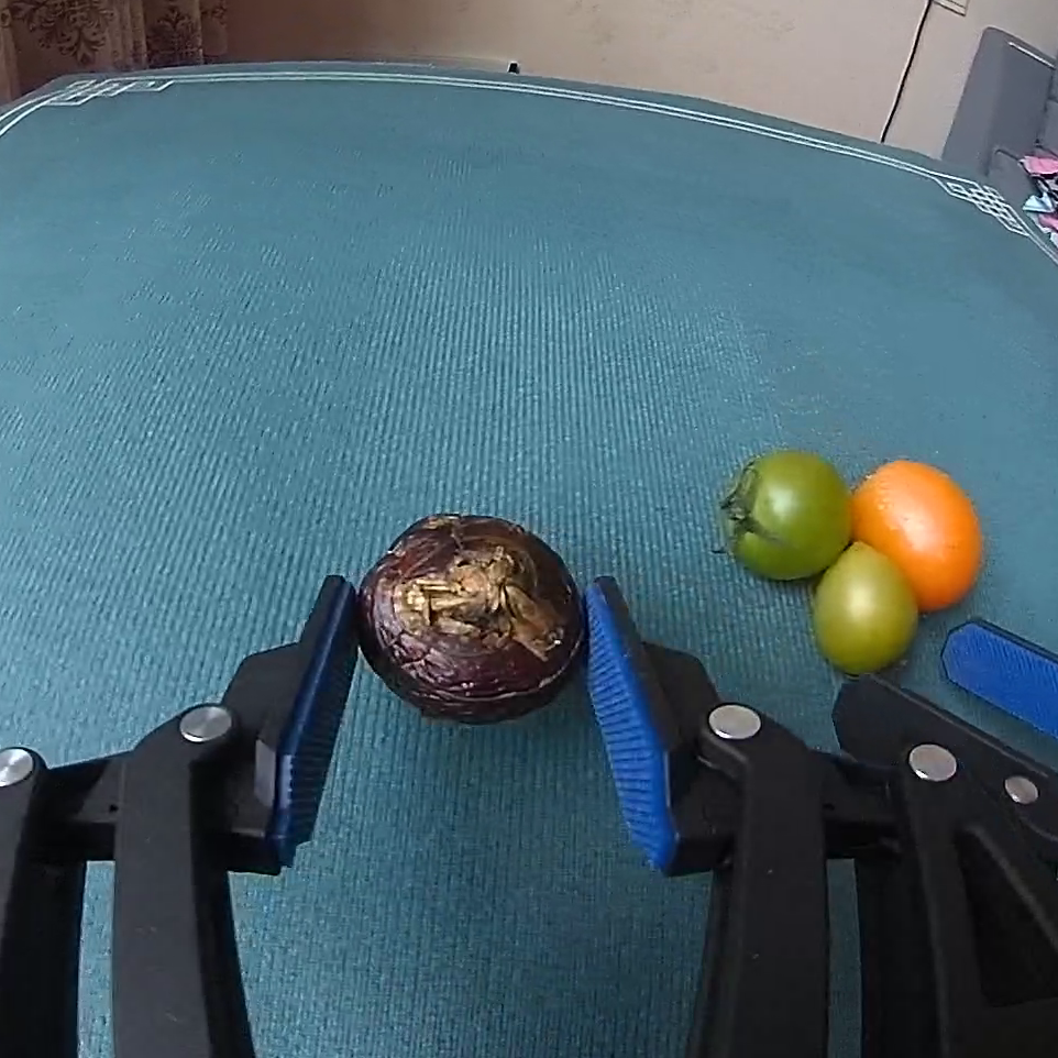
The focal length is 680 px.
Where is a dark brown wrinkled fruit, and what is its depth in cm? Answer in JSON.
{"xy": [474, 631], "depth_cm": 10.8}
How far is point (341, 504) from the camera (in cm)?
16.9
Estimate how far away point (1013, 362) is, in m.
0.256
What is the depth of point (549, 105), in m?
0.377
